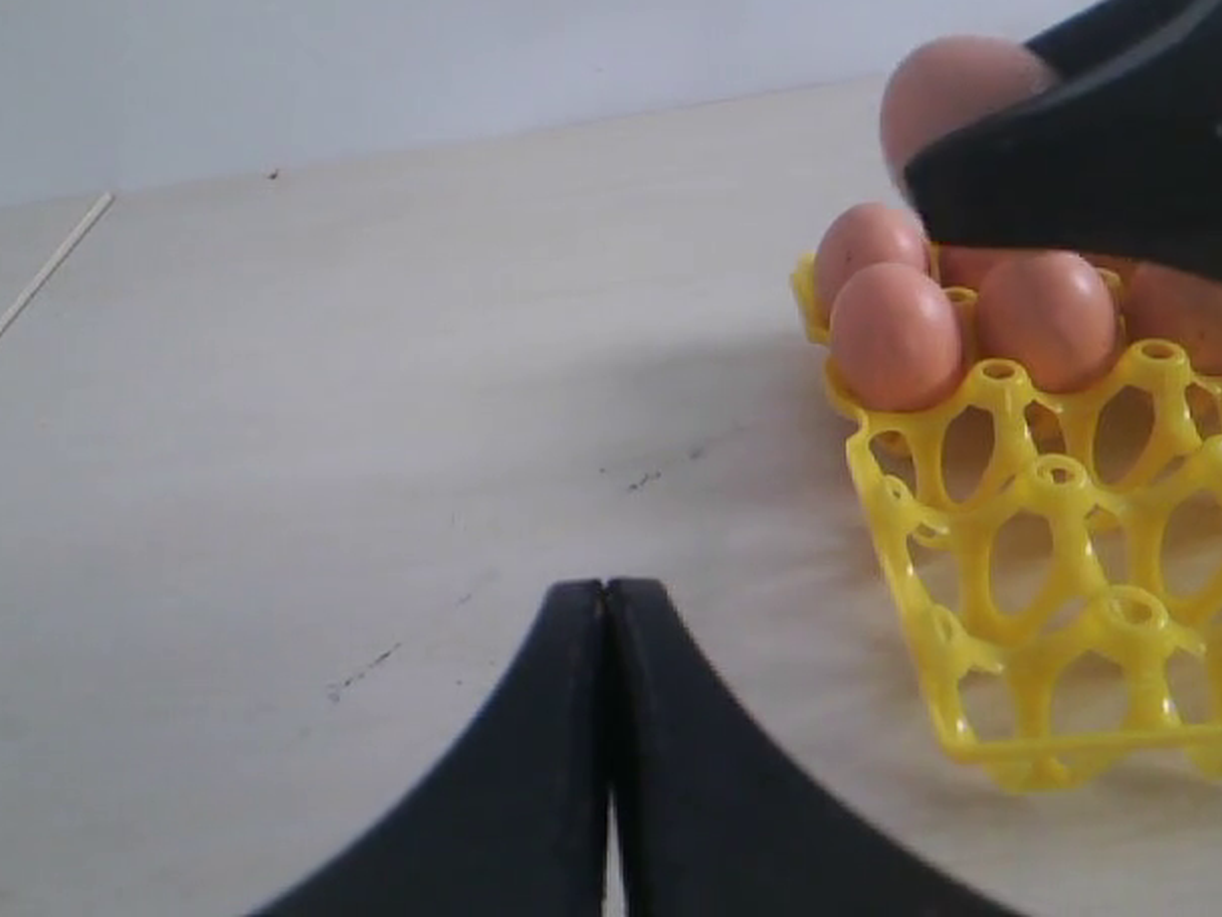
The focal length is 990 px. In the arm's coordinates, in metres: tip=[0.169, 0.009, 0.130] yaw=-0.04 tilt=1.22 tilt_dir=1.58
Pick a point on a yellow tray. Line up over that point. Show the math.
Yellow tray: at (1108, 636)
Going straight down, the gripper lands: below the picture
Error right in the picture ≈ 0.109 m
Error up in the picture ≈ 0.075 m
Picture right, in the arm's axes = (cos(yaw), sin(yaw)) = (cos(-0.04), sin(-0.04)) = (0.999, -0.040)
Picture up, in the arm's axes = (-sin(yaw), cos(yaw)) = (0.040, 0.999)
Move = error right × picture right + error up × picture up = 0.109 × (0.999, -0.040) + 0.075 × (0.040, 0.999) = (0.112, 0.071) m
Target = tip + move = (0.169, 0.009) + (0.112, 0.071) = (0.281, 0.080) m
Length of the move = √(0.112² + 0.071²) = 0.133 m
Lined up already (within 0.02 m)? 0.133 ≥ 0.02, so no
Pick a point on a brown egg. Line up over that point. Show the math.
Brown egg: at (1046, 304)
Going straight down, the gripper lands: below the picture
Error right in the picture ≈ 0.129 m
Error up in the picture ≈ 0.186 m
Picture right, in the arm's axes = (cos(yaw), sin(yaw)) = (cos(-0.04), sin(-0.04)) = (0.999, -0.040)
Picture up, in the arm's axes = (-sin(yaw), cos(yaw)) = (0.040, 0.999)
Move = error right × picture right + error up × picture up = 0.129 × (0.999, -0.040) + 0.186 × (0.040, 0.999) = (0.136, 0.181) m
Target = tip + move = (0.169, 0.009) + (0.136, 0.181) = (0.305, 0.190) m
Length of the move = √(0.136² + 0.181²) = 0.226 m
Lined up already (within 0.02 m)? 0.226 ≥ 0.02, so no
